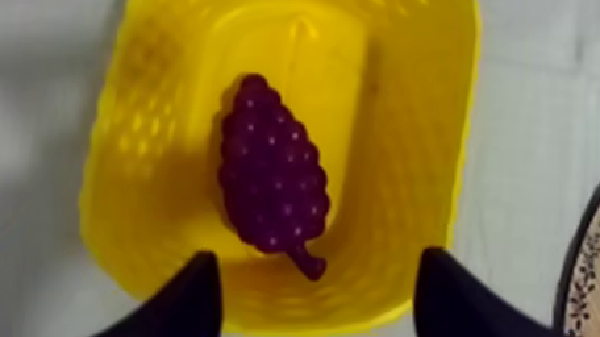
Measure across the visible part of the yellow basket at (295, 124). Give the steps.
True size: about 18.9 cm
Edges: (104, 90), (463, 154)
Apparent size = sqrt((463 - 104)^2 + (154 - 90)^2) = 365 px
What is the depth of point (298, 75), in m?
0.37
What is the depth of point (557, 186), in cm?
37.3
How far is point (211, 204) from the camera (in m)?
0.36
